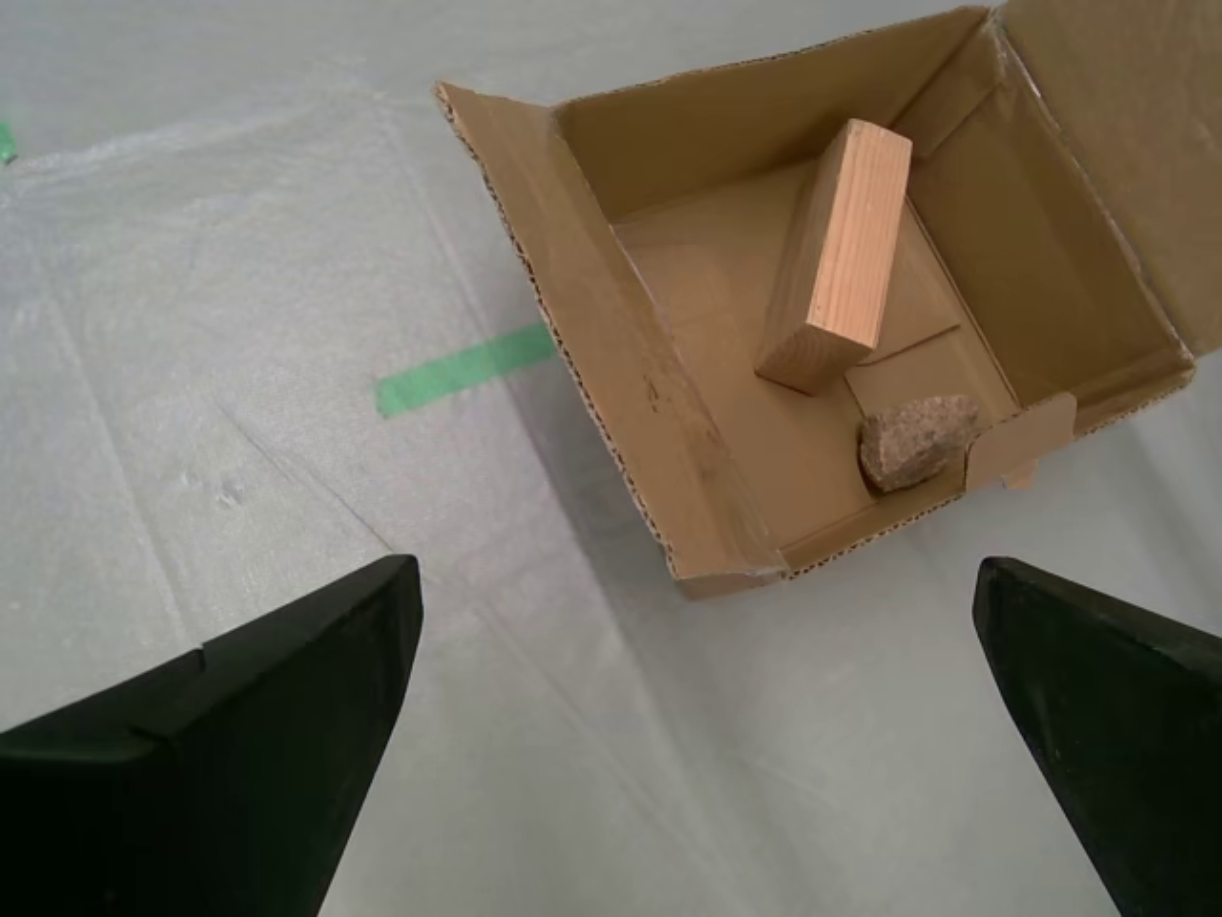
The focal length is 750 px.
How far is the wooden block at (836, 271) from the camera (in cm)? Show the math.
Physical size: about 13.9 cm
Endpoints: (806, 392), (873, 125)
Size in the image = sqrt((873 - 806)^2 + (392 - 125)^2) = 275 px
Depth = focal length * physical size / size in the image = 750 * 13.9 / 275 = 37.9 cm
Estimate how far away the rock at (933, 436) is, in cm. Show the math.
Physical size: about 6.5 cm
Endpoints: (862, 460), (976, 422)
Size in the image = sqrt((976 - 862)^2 + (460 - 422)^2) = 120 px
Depth = focal length * physical size / size in the image = 750 * 6.5 / 120 = 40.6 cm
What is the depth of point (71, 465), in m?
0.317
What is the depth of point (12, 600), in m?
0.299
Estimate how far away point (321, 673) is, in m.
0.078
